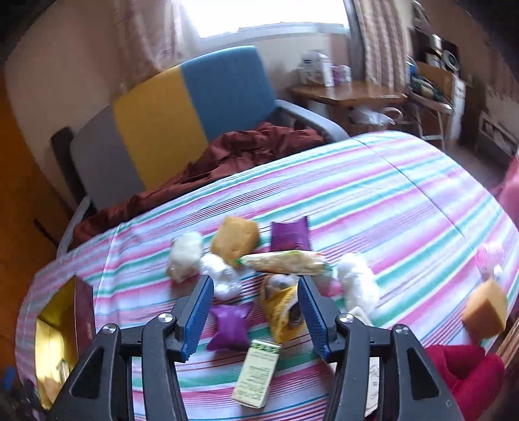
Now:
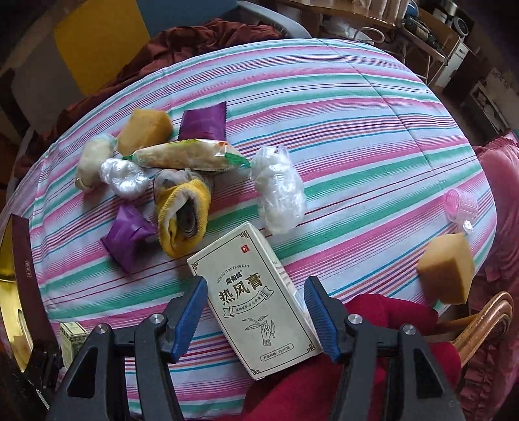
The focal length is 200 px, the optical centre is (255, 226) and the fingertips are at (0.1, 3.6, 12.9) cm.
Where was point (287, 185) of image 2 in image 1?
[368, 281]
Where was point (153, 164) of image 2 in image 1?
[260, 268]
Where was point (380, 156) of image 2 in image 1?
[423, 240]
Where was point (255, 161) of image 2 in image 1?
[341, 265]
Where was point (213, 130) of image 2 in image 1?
[301, 241]
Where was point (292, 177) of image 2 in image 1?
[370, 274]
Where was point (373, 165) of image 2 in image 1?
[419, 250]
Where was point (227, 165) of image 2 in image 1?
[324, 271]
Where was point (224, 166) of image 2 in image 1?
[322, 271]
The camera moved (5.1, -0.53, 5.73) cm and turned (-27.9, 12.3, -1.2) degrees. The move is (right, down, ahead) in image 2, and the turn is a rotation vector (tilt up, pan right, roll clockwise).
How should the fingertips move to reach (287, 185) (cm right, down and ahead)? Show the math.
Same point in image 1: (368, 281)
Lens distortion: too large to triangulate
Depth ≈ 15.2 cm
Right of the camera = (x - centre x) · depth / focal length = (287 - 255) · 15.2 / 200 = 2.4 cm
Down from the camera = (y - centre y) · depth / focal length = (185 - 226) · 15.2 / 200 = -3.1 cm
From the fingertips = (right, down, depth) - fingertips = (2.4, -3.1, 15.2) - (0.1, 3.6, 12.9) = (2.3, -6.7, 2.3) cm
Would the fingertips close on that exact spot? no
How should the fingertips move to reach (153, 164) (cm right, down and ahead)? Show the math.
Same point in image 1: (260, 268)
Lens distortion: too large to triangulate
Depth ≈ 15.8 cm
Right of the camera ≈ -9.3 cm
Down from the camera ≈ -5.7 cm
From the fingertips = (right, down, depth) - fingertips = (-9.3, -5.7, 15.8) - (0.1, 3.6, 12.9) = (-9.4, -9.3, 2.9) cm
Would the fingertips close on that exact spot? no
